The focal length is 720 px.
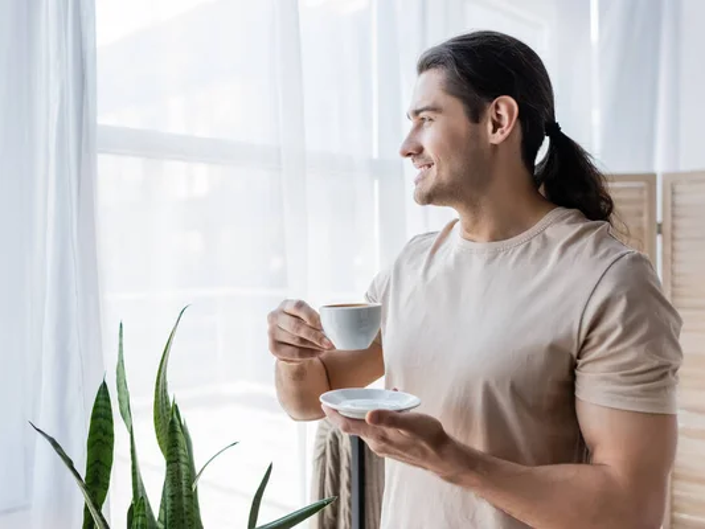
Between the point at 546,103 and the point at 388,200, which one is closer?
the point at 546,103

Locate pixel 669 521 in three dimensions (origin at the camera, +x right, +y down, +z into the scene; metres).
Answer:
(1.22, 0.99, 2.78)

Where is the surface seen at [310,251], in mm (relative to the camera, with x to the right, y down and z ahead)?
(-132, -39, 2250)

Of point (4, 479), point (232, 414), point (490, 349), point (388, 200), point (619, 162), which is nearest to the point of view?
point (490, 349)

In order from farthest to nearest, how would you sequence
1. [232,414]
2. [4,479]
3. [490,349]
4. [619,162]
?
[619,162]
[232,414]
[4,479]
[490,349]

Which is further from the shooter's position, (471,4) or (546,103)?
(471,4)

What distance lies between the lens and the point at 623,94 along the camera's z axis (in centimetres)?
313

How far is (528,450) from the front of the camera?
3.86ft

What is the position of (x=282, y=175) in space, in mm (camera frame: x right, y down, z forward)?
(-201, -256, 2074)

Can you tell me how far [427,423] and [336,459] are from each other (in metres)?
1.11

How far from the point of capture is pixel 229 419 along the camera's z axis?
77.9 inches

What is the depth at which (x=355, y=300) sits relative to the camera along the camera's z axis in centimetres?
241

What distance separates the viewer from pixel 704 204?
2.68 m

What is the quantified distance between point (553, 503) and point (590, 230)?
0.45 metres

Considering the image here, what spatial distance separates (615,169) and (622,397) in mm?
2326

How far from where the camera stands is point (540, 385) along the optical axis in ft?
3.79

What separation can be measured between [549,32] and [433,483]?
8.21 ft

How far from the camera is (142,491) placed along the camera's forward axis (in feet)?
3.59

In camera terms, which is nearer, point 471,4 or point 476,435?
point 476,435

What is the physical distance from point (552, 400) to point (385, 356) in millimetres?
348

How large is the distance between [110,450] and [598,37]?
281 cm

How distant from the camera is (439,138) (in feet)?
4.32

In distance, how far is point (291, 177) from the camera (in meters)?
2.08
